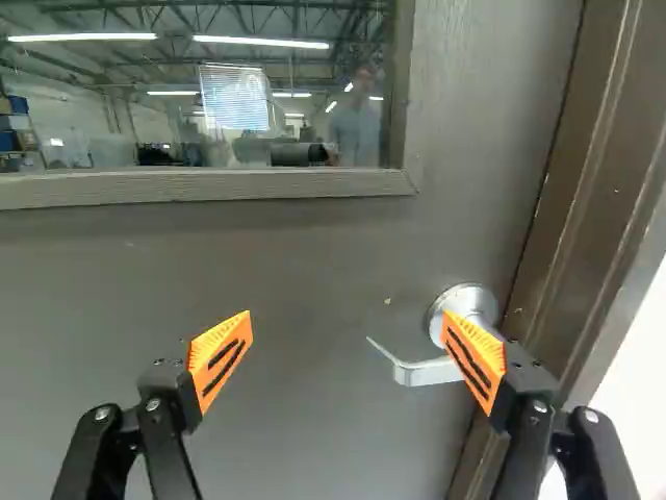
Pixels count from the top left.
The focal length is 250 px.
Is it the point at <191, 386> or the lever handle seen at <421, 371> that's closer to the camera?
=> The point at <191, 386>.
Is it the point at <195, 367> or the point at <278, 285> that's closer to the camera?
=> The point at <195, 367>.
Is it the point at <434, 223> or the point at <230, 484> that's closer to the camera?
=> The point at <434, 223>.
Give the depth of the point at <484, 40> relative to the camera.
=> 7.2 in.
Estimate, in the real 3D scene, the distance from the lever handle seen at <421, 371> to the point at <195, 367>.
=> 6.6 in.
Please report the distance between the lens and the point at <411, 22>.
=> 6.7 in.
What's the as-the-crow-flies distance from the point at <484, 40> to the point at <434, 223>?
=> 5.6 in.
